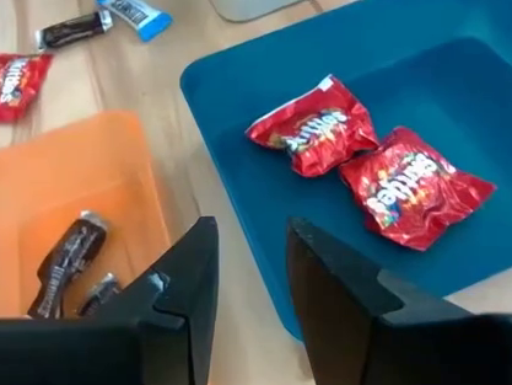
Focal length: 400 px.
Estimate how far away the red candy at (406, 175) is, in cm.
24.4
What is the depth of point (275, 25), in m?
0.363
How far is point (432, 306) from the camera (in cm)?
6.2
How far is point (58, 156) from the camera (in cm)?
26.7
